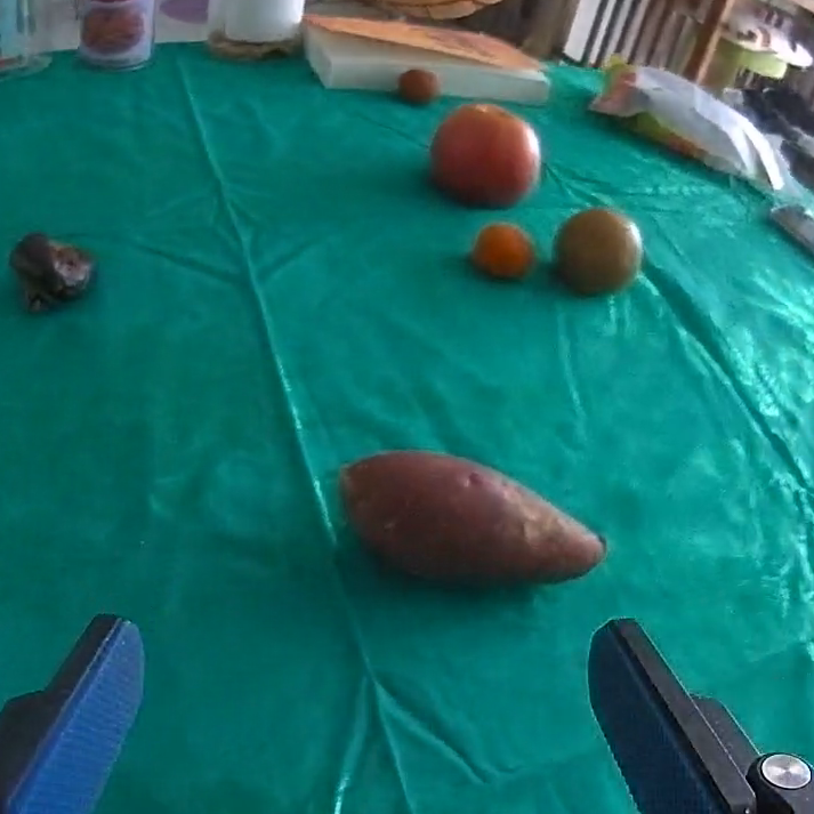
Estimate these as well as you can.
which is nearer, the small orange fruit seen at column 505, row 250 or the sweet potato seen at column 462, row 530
The sweet potato.

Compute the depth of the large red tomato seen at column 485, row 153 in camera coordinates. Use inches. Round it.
15 in.

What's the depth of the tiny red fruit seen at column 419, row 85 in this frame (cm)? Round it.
50 cm.

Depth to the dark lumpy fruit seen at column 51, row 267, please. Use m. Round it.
0.27 m.

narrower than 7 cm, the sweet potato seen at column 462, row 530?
Yes.

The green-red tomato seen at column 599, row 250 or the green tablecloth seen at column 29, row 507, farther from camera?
The green-red tomato.

